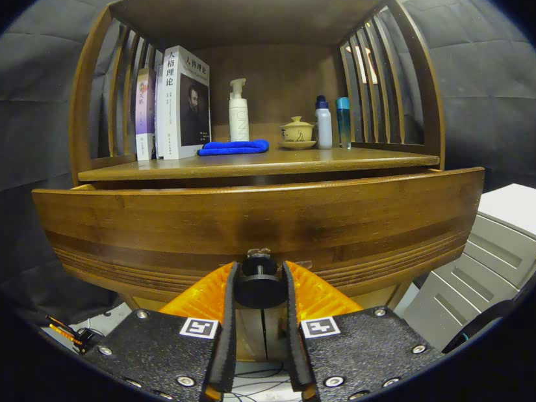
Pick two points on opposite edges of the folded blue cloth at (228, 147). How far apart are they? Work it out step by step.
Physical size ≈ 14.6 cm
Opposite edges: (198, 149), (268, 145)
Apparent size = √((268 - 198)² + (149 - 145)²) = 70 px
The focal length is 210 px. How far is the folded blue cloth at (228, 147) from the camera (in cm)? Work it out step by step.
Depth = focal length · physical size / apparent size = 210 · 14.6 / 70 = 43.8 cm
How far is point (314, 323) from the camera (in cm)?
6.2
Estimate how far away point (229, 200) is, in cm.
14.9
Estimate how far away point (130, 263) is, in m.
0.159
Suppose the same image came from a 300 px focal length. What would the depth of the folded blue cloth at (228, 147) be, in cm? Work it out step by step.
Depth = focal length · physical size / apparent size = 300 · 14.6 / 70 = 62.6 cm
